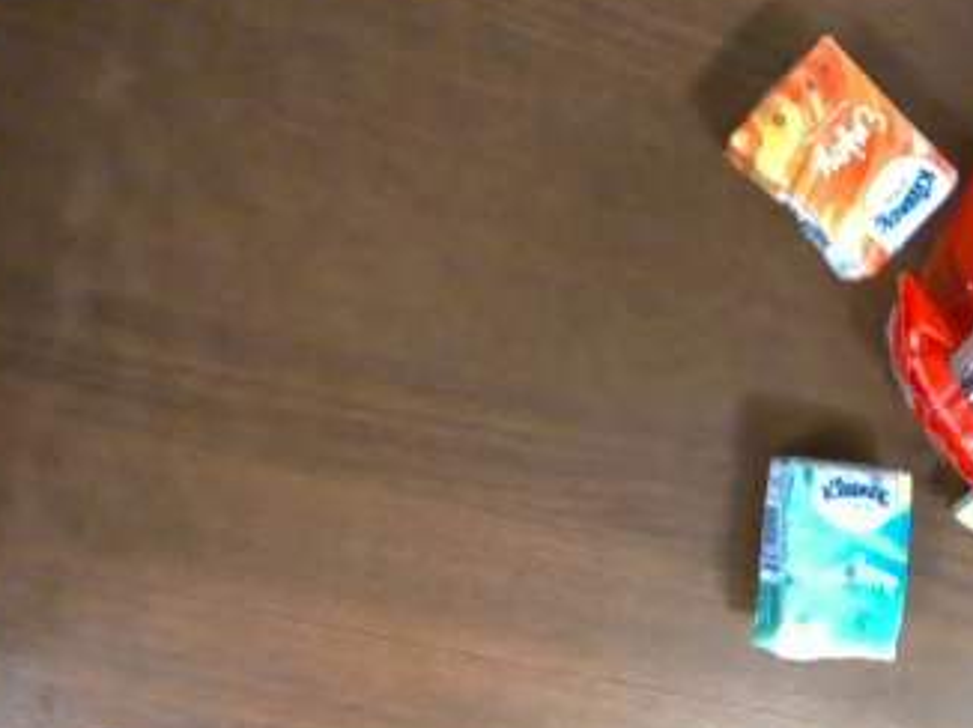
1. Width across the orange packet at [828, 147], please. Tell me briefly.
The span of the orange packet at [828, 147] from edge to edge is 7 cm.
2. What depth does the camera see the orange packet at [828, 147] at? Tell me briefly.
Looking through the camera, the orange packet at [828, 147] is about 35 cm away.
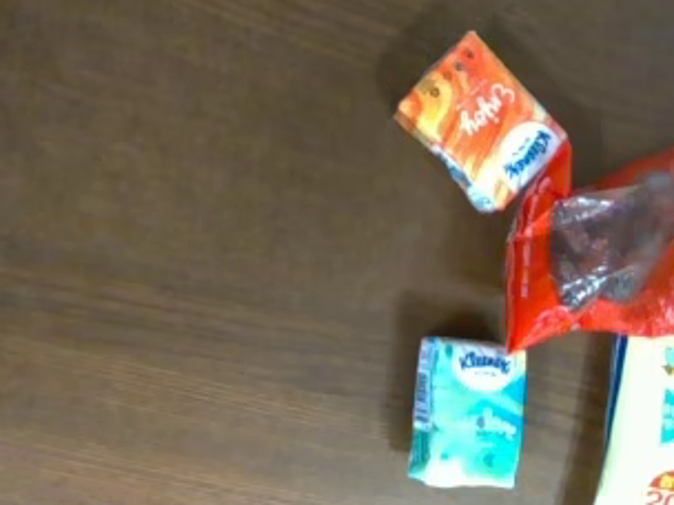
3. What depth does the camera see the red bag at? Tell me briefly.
Looking through the camera, the red bag is about 37 cm away.
